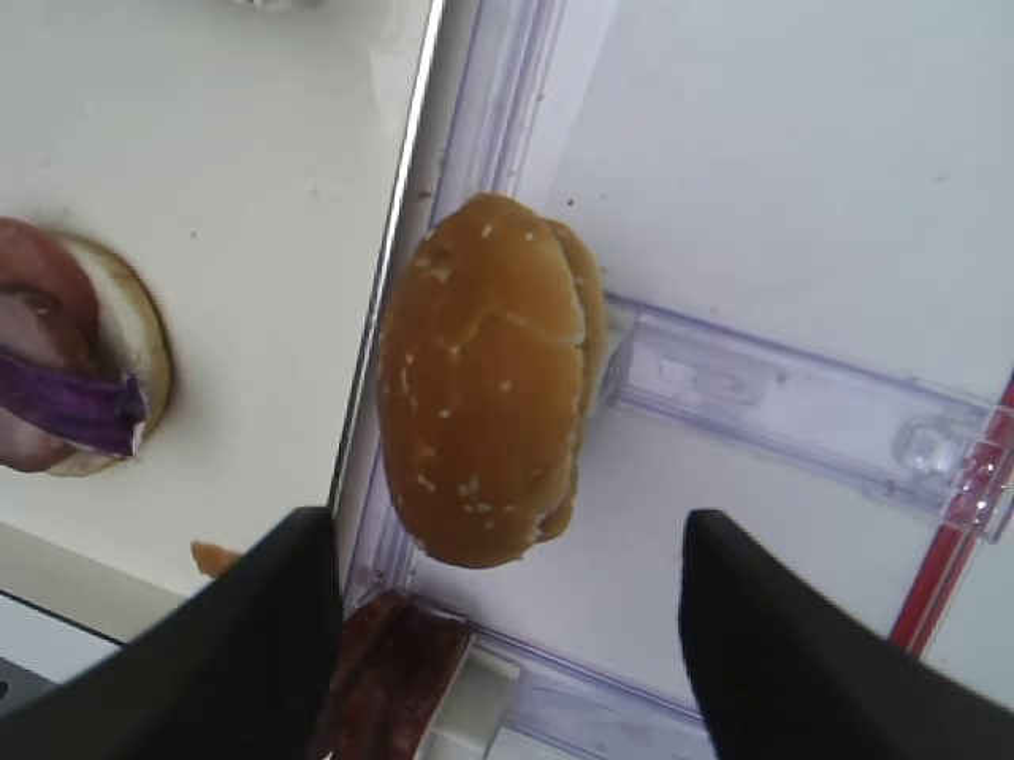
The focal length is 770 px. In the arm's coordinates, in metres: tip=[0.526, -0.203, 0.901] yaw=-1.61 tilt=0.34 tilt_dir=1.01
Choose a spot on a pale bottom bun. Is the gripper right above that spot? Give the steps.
Pale bottom bun: at (132, 339)
Going straight down, the gripper lands at: (561, 485)
Offset right in the picture ≈ -0.168 m
Offset up in the picture ≈ 0.004 m
Picture right, in the arm's axes = (cos(yaw), sin(yaw)) = (cos(-1.61), sin(-1.61)) = (-0.039, -0.999)
Picture up, in the arm's axes = (-sin(yaw), cos(yaw)) = (0.999, -0.039)
Move = offset right × picture right + offset up × picture up = -0.168 × (-0.039, -0.999) + 0.004 × (0.999, -0.039) = (0.011, 0.168) m
New position = tip + move = (0.526, -0.203) + (0.011, 0.168) = (0.537, -0.035) m
Length of the move = √(0.011² + 0.168²) = 0.168 m
Lined up (within 0.02 m)? 0.168 ≥ 0.02, so no
